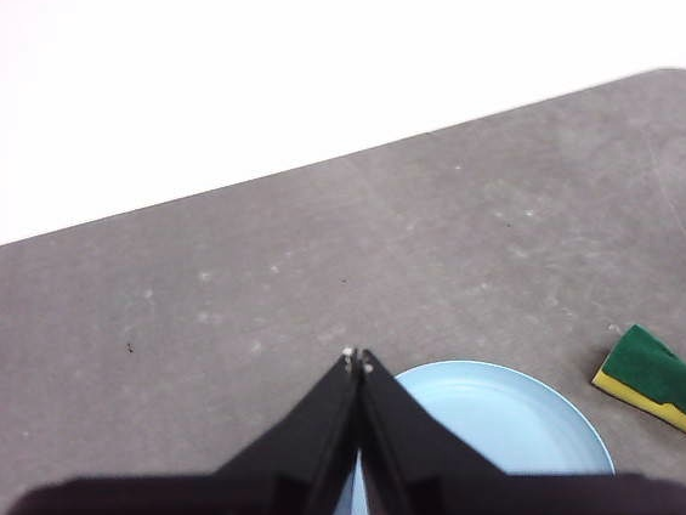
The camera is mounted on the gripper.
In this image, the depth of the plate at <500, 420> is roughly 0.460 m.
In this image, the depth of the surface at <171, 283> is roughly 0.658 m.
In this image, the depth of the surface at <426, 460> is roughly 0.082 m.
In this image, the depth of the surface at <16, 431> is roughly 0.502 m.
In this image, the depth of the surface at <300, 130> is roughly 0.824 m.
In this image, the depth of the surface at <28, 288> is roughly 0.670 m.
